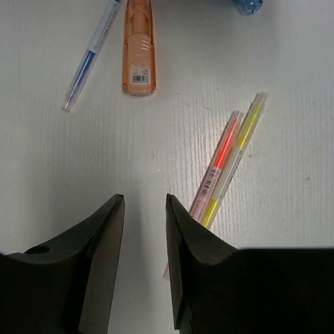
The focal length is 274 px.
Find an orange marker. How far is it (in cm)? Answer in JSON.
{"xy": [139, 48], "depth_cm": 22.5}
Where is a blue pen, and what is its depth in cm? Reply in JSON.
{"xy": [90, 59], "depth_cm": 23.4}
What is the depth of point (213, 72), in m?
0.236
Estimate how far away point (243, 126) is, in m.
0.233
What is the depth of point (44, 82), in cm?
23.4
